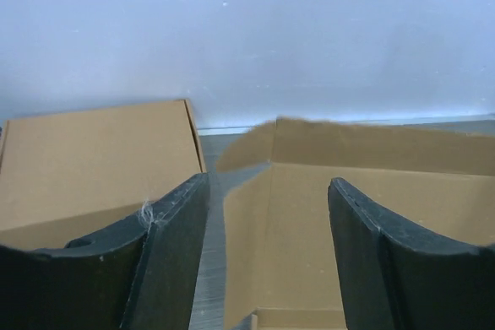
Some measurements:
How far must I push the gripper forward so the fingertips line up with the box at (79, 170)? Approximately 0.164 metres
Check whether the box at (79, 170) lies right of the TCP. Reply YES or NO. NO
